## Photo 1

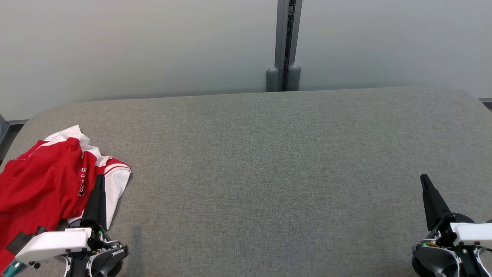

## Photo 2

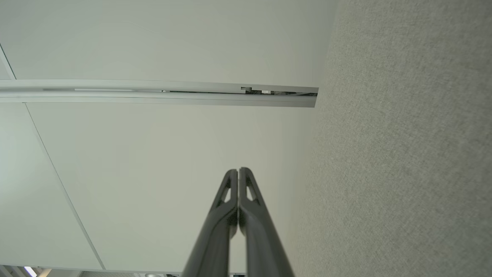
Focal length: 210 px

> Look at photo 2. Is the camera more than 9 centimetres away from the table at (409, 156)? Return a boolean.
True
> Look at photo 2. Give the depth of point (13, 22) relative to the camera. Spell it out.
Fifty-nine centimetres
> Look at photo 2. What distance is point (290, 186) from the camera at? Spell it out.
Eighty-two centimetres
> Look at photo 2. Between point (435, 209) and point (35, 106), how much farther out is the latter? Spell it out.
Fifty-five centimetres
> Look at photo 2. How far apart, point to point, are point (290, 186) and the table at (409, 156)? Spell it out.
Sixty-eight centimetres
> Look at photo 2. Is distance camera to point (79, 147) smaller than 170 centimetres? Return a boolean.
True
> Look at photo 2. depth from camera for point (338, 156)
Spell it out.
Twenty-eight centimetres
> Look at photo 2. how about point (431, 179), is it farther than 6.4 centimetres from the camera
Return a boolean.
True
